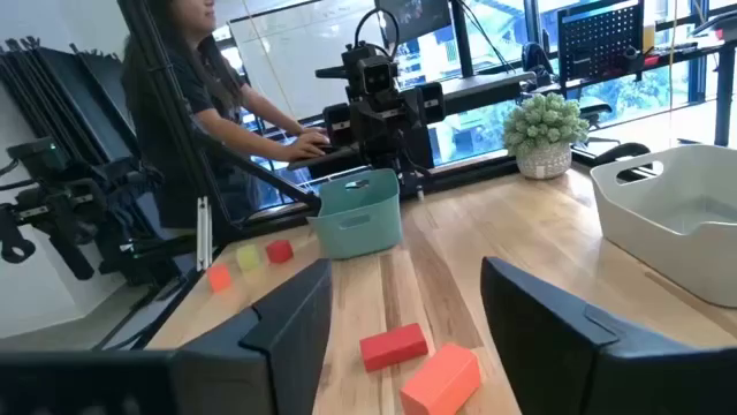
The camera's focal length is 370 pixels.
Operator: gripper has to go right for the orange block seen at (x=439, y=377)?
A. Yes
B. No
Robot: A
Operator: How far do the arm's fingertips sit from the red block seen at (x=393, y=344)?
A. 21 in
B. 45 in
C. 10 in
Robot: C
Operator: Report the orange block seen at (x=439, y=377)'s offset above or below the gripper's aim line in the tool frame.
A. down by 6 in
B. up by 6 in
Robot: A
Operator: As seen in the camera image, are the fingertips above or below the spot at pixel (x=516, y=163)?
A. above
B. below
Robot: B
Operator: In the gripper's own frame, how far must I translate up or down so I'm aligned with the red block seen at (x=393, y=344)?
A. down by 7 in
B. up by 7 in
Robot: A
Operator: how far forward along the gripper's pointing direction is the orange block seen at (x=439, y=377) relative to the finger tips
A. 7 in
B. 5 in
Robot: B
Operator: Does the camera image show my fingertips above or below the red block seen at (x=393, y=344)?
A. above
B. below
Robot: A
